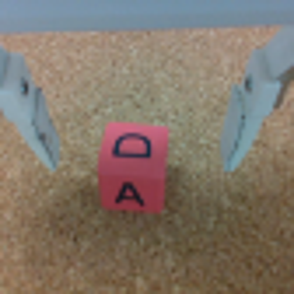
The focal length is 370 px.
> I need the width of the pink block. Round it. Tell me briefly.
Probably around 3cm.
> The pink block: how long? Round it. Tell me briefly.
around 4cm
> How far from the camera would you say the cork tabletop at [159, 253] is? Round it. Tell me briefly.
Maybe 19cm.
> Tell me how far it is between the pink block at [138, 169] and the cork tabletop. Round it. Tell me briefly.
About 5cm.
